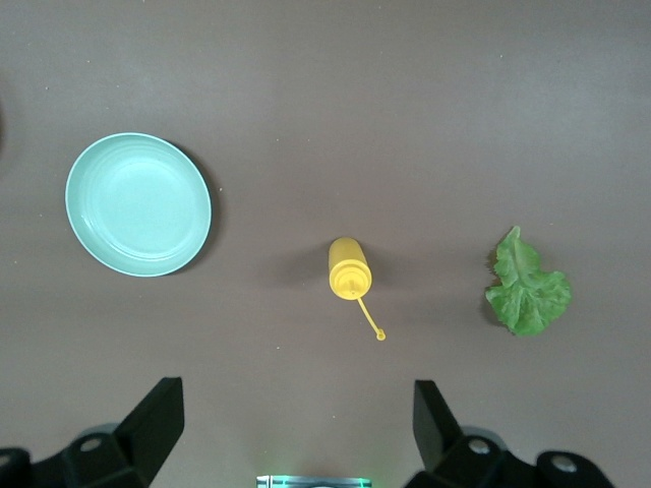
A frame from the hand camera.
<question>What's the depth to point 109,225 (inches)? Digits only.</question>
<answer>22.0</answer>
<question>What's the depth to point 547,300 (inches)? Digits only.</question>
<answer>22.9</answer>
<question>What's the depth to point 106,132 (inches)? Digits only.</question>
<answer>21.2</answer>
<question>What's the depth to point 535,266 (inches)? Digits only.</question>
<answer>22.2</answer>
